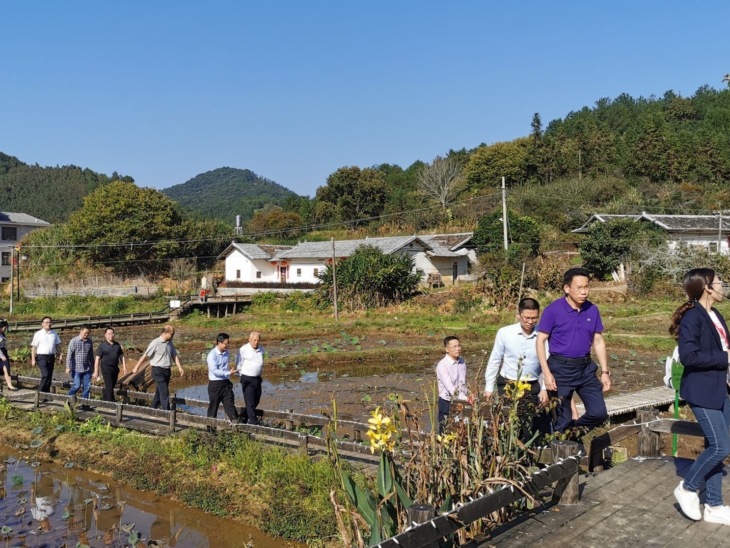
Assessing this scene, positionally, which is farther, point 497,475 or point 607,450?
point 607,450

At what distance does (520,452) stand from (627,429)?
89.2 inches

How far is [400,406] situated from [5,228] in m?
62.6

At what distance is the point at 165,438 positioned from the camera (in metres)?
10.7

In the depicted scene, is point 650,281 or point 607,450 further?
point 650,281

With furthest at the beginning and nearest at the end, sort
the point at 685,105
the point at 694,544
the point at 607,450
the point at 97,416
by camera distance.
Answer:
the point at 685,105, the point at 97,416, the point at 607,450, the point at 694,544

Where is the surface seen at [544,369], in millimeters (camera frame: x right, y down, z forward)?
(1515, 810, 5721)

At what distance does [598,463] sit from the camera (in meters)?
6.77

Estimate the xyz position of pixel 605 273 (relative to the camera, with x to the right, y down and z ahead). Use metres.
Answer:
(14.23, -0.04, 40.12)

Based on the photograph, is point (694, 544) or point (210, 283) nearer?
point (694, 544)

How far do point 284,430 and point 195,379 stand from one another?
11.8m

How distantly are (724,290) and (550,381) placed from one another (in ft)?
114

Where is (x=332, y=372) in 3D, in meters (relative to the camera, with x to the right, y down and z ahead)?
(-1.08, 3.22, 21.86)

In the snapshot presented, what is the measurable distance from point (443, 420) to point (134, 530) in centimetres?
429

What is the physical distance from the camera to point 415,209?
63340 mm

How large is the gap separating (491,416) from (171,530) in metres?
5.10

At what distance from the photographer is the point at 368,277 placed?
3783 centimetres

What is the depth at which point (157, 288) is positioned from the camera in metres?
48.9

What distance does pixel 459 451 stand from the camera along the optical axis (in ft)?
16.6

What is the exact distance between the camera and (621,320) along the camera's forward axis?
30.6m

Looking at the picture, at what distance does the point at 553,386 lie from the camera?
18.8 ft

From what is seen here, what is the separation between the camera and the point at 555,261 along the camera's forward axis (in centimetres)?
4185

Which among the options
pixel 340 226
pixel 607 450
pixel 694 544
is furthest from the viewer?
pixel 340 226
